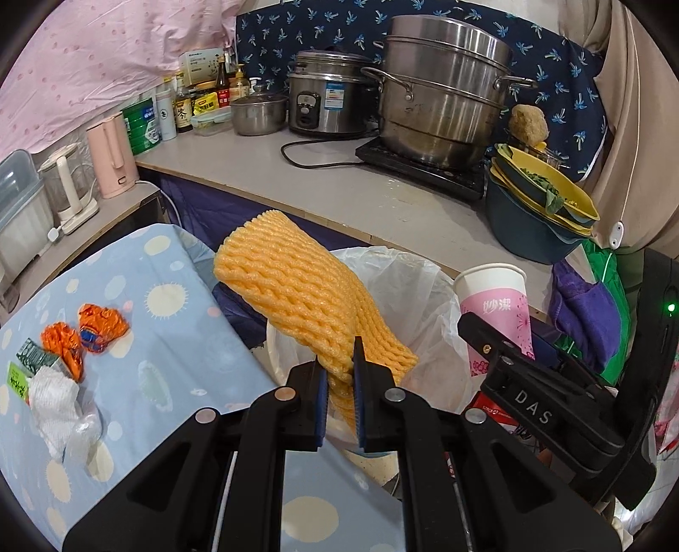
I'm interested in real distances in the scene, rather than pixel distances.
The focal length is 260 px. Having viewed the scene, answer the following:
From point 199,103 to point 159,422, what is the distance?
3.310ft

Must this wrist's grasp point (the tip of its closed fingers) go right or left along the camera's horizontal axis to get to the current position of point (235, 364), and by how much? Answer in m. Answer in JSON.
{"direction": "left", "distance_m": 0.117}

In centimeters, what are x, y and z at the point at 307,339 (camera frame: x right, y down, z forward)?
(-1.3, 2.6, 10.4)

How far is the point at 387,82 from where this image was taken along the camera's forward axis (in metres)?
0.408

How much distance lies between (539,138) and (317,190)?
520 millimetres

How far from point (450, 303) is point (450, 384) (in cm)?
10.2

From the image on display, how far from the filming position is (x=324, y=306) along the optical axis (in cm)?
11.2

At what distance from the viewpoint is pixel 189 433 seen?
5.4cm

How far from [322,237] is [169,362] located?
30.3 centimetres

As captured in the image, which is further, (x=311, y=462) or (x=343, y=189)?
(x=343, y=189)

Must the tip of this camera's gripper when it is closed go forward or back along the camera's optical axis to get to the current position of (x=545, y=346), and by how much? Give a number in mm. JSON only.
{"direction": "forward", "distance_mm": 26}

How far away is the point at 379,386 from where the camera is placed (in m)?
0.083

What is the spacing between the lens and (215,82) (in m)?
0.749

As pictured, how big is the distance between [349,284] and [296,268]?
1.24 inches

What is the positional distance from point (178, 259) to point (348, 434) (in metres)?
0.349

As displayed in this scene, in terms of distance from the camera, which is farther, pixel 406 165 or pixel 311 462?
pixel 406 165

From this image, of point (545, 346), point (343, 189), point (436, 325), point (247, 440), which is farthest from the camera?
point (343, 189)

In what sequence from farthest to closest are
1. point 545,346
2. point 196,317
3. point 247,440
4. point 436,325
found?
point 436,325 → point 196,317 → point 545,346 → point 247,440

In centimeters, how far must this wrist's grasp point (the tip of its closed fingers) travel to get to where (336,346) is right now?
2.6

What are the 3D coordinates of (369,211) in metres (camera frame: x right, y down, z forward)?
(0.048, -0.104, 0.414)

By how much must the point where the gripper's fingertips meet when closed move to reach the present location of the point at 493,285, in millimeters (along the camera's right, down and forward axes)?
(105, -28, 27)

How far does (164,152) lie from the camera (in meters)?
0.609

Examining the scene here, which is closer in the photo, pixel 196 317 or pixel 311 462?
pixel 311 462

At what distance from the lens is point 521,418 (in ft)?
0.265

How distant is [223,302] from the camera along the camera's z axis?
3.112 ft

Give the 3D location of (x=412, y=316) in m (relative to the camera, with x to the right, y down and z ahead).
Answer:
(0.112, 0.064, 0.392)

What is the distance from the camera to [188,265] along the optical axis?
355mm
